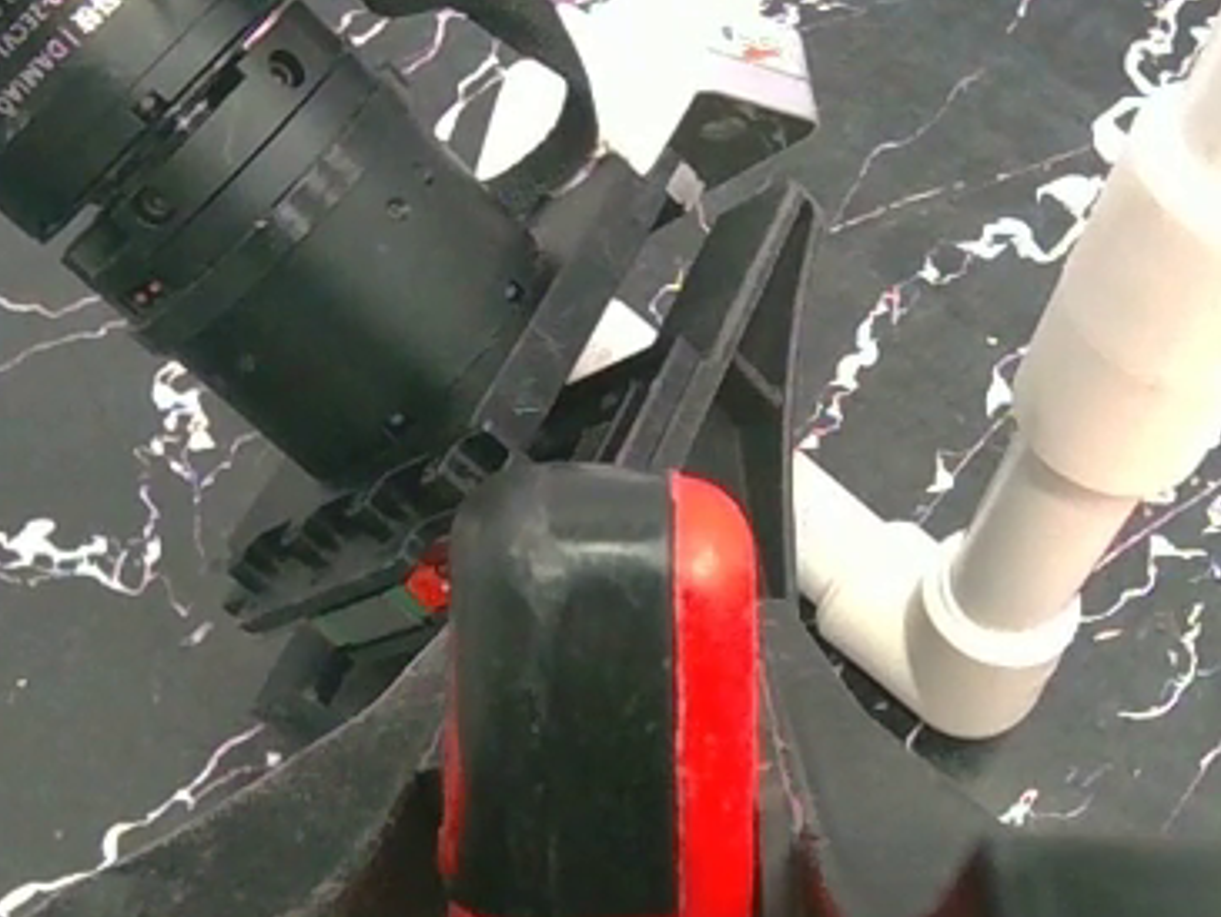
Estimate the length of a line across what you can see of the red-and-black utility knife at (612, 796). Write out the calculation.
Real size ≈ 2.0 cm
Opposite edges: (444, 794), (755, 799)
Size in pixels = √((755 - 444)² + (799 - 794)²) = 311 px
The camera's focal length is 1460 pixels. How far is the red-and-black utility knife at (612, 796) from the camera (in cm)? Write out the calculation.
Depth = focal length · real size / size in pixels = 1460 · 2.0 / 311 = 9.4 cm
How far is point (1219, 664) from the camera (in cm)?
35.2
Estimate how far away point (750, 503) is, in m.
0.253
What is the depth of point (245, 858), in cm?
8.1
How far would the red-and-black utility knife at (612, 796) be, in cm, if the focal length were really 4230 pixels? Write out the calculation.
Depth = focal length · real size / size in pixels = 4230 · 2.0 / 311 = 27.2 cm
